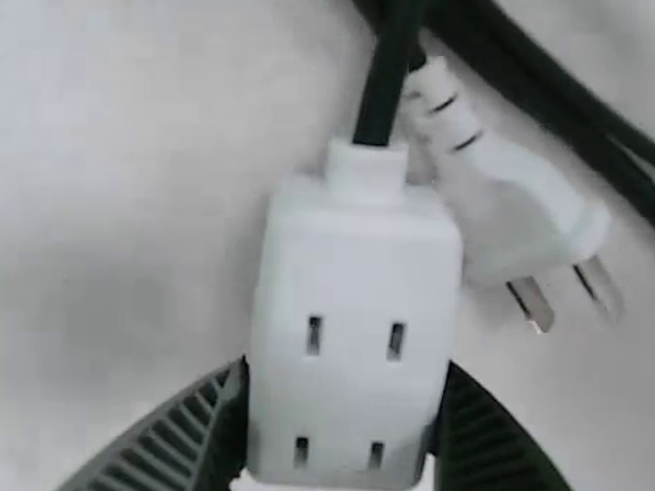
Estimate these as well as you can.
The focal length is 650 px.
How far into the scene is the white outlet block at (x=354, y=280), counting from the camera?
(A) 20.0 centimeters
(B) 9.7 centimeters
B
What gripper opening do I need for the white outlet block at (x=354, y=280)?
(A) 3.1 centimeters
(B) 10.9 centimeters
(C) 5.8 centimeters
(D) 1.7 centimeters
A
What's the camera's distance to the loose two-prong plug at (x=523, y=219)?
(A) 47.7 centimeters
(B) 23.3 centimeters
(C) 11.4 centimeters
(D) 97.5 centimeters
C
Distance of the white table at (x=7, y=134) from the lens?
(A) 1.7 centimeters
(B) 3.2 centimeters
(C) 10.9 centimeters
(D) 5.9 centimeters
C
